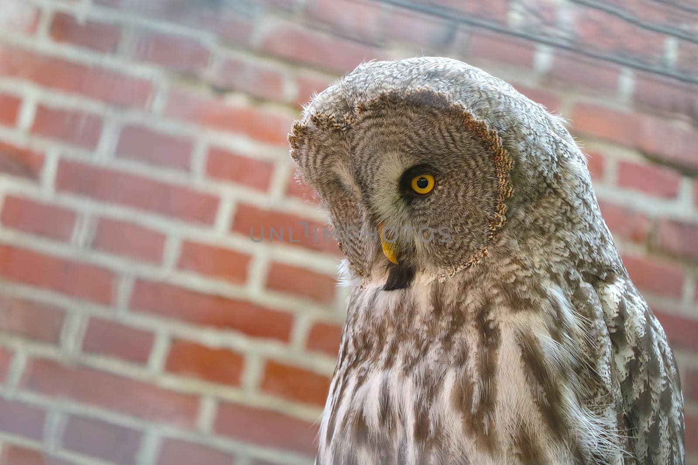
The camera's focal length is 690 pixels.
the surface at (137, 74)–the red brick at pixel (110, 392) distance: 39 cm
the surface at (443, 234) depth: 66 cm
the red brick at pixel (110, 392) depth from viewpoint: 84 cm
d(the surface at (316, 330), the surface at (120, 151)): 32 cm
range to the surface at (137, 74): 79 cm
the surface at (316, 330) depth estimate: 87 cm
